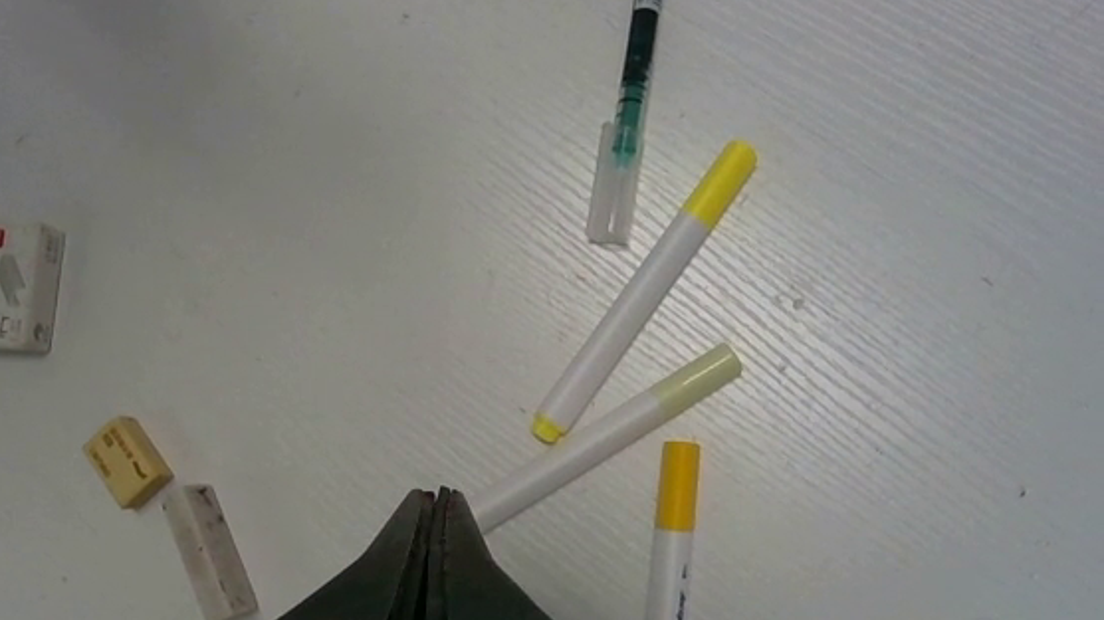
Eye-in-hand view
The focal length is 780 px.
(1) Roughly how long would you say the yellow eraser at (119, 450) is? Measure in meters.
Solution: 0.036 metres.
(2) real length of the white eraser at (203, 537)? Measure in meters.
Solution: 0.054 metres.
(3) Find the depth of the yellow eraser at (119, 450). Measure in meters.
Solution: 0.315 metres.
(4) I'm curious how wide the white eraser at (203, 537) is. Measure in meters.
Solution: 0.020 metres.
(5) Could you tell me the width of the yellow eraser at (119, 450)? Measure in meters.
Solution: 0.023 metres.
